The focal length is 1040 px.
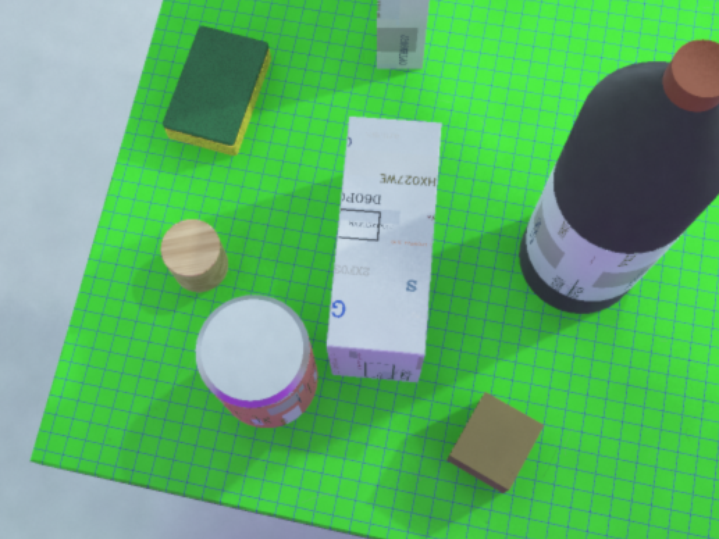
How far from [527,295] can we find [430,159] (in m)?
0.147

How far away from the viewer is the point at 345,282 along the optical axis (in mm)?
680

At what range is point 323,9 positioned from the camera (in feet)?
2.797

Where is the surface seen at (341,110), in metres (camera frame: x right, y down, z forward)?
(-0.014, -0.127, 0.828)

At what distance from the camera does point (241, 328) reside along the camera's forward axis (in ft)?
2.188

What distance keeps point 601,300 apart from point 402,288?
157mm

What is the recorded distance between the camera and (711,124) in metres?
0.518

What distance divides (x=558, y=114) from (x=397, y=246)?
218 millimetres

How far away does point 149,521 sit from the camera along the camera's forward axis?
1.489 m

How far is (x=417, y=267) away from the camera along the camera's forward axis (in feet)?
2.238

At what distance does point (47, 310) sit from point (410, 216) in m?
1.027

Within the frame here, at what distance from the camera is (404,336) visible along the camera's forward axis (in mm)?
670

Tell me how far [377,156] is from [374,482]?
9.20 inches

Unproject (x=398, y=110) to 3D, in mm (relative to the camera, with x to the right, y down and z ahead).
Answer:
(31, -127, 827)

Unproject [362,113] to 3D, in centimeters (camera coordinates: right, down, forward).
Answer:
(0.2, -12.5, 82.7)

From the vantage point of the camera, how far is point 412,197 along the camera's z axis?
0.695 meters

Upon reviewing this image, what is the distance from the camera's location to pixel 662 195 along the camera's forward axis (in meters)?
0.548
